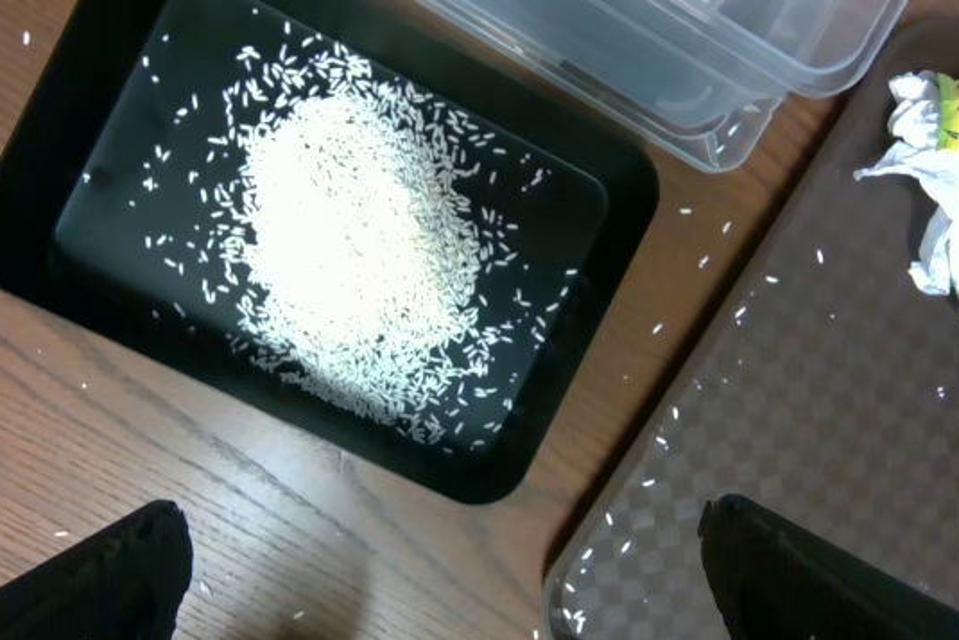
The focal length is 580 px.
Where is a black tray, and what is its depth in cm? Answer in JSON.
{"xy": [56, 226], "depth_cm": 28.6}
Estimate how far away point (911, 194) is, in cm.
32.0
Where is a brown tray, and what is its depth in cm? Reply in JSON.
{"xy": [809, 422], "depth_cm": 32.0}
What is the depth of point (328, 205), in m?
0.297
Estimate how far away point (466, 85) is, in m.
0.295
